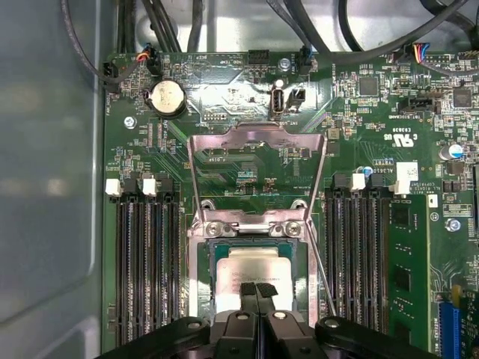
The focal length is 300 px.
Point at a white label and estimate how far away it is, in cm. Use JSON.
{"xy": [406, 170], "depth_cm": 17.9}
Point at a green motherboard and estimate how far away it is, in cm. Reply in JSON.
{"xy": [398, 227], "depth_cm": 16.1}
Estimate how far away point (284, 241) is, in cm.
17.2
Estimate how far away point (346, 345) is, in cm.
9.5
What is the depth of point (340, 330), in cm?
10.1
